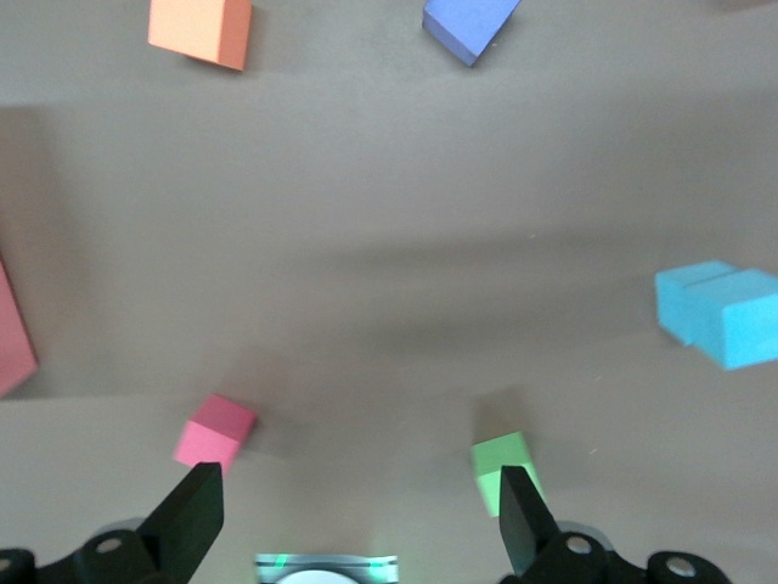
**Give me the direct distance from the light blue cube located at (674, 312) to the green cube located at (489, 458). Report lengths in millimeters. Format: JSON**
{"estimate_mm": 255}

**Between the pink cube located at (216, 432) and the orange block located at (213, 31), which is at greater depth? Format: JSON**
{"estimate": "pink cube"}

